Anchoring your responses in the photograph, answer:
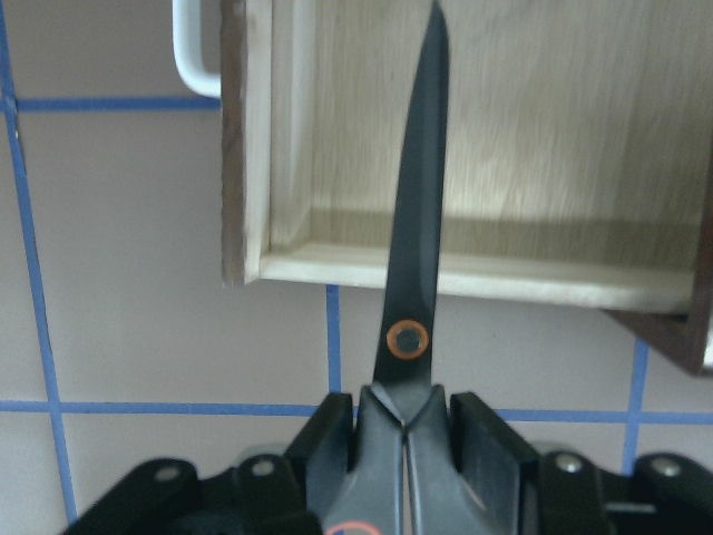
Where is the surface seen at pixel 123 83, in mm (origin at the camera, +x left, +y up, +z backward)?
(177, 136, -382)

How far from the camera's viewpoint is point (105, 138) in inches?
15.36

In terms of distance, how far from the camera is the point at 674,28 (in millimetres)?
289

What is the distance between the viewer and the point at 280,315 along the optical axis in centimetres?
40.7

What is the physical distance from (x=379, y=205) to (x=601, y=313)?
20.4cm

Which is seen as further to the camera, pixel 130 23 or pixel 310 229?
pixel 130 23

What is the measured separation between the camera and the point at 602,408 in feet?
1.328

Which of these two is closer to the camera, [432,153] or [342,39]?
[432,153]

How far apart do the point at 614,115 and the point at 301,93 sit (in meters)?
0.183

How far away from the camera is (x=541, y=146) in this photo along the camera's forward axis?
31.0cm

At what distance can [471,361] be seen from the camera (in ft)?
1.327

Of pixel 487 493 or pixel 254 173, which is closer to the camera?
pixel 487 493

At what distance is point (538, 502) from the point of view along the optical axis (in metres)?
0.088

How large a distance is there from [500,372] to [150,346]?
28.1cm

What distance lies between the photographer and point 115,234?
0.403 metres

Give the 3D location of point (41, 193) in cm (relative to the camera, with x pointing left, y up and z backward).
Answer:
(24.9, 5.7, -40.1)

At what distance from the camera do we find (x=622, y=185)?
31.1 cm

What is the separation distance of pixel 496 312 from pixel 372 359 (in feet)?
0.338

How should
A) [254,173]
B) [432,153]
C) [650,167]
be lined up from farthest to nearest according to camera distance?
[650,167] > [254,173] > [432,153]

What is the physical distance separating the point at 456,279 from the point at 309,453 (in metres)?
0.172

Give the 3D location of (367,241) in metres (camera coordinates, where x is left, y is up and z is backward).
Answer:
(-0.003, 0.015, -0.312)

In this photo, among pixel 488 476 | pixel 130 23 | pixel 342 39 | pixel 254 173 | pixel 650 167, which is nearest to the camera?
pixel 488 476

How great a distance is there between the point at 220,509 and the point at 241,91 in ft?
0.542
